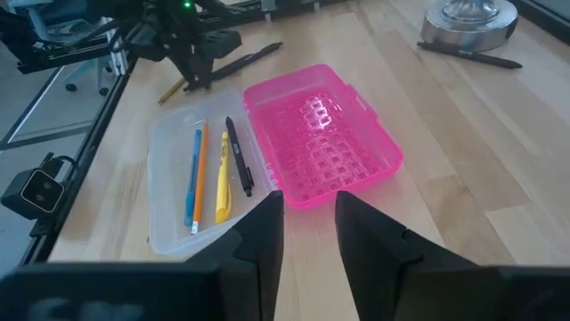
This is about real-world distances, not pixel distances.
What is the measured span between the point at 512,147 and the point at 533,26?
28.0 centimetres

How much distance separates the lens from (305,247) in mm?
282

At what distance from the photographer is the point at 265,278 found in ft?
0.217

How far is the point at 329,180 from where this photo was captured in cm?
32.3

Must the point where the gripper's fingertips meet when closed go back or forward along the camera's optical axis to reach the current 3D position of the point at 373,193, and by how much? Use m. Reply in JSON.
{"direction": "forward", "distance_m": 0.199}

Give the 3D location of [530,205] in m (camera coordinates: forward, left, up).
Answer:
(0.270, -0.233, -0.043)

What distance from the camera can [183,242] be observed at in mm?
276

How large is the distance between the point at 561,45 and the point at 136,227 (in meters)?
0.625

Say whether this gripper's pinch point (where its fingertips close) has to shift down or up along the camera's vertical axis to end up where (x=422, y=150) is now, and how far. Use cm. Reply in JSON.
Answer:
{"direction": "up", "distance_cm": 3.0}

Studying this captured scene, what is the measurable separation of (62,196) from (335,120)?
37.0cm

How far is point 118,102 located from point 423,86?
0.515 m

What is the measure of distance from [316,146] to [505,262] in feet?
0.706

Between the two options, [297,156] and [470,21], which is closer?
[297,156]

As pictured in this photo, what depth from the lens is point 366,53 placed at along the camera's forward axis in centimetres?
48.4

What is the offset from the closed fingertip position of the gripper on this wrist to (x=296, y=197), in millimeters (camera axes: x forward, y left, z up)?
(207, -2, -23)

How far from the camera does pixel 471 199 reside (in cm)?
28.5

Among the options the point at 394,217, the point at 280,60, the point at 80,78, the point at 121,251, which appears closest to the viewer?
the point at 394,217

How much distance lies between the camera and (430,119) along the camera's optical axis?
1.191ft

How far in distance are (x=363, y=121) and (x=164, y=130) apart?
0.274 metres

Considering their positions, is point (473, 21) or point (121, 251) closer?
point (121, 251)

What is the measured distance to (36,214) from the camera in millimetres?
341

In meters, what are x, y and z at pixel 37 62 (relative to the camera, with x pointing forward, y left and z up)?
(0.656, 0.567, 0.223)

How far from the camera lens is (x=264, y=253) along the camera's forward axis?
6.4 cm

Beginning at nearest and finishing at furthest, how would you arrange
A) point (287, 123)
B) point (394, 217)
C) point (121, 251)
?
point (394, 217)
point (121, 251)
point (287, 123)

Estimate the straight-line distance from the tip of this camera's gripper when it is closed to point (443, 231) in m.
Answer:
0.217

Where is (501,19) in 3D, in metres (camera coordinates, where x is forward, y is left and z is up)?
(0.428, -0.326, 0.211)
